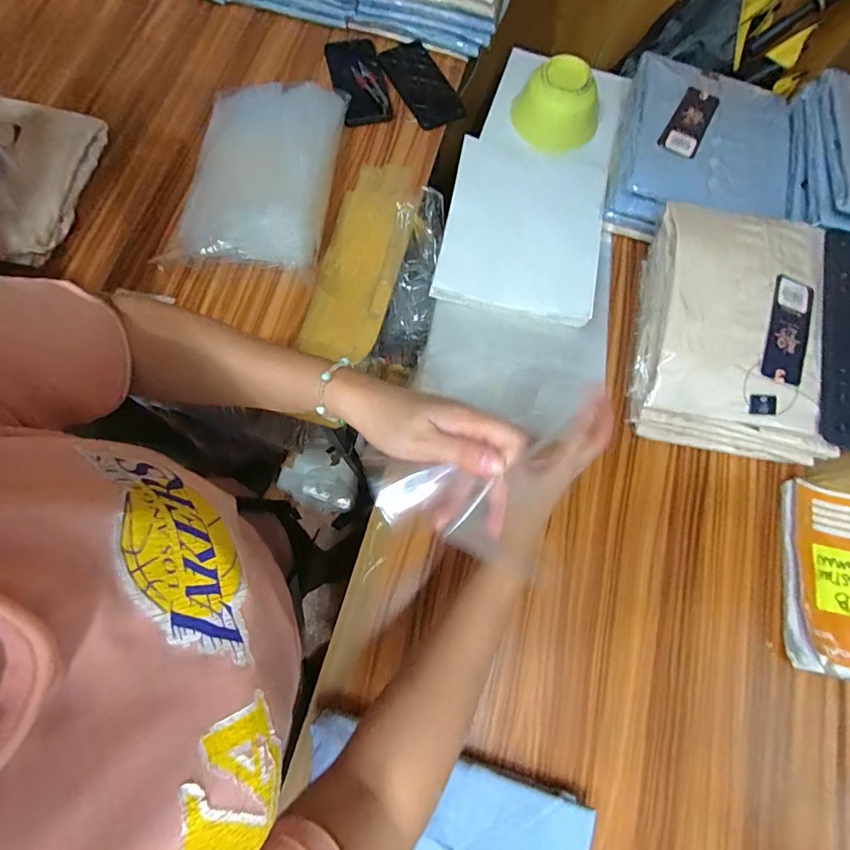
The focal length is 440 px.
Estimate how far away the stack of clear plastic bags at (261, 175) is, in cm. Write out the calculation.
Opposite edges: (154, 260), (339, 95)
Actual size ~ 34.6 cm
Size in pixels = sqrt((339 - 154)**2 + (260 - 95)**2) = 248 px
Depth = focal length * actual size / size in pixels = 440 * 34.6 / 248 = 61.4 cm
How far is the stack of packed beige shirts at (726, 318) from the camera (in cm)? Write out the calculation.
Opposite edges: (737, 213), (737, 456)
Actual size ~ 28.3 cm
Size in pixels = 456 - 213 = 243 px
Depth = focal length * actual size / size in pixels = 440 * 28.3 / 243 = 51.2 cm
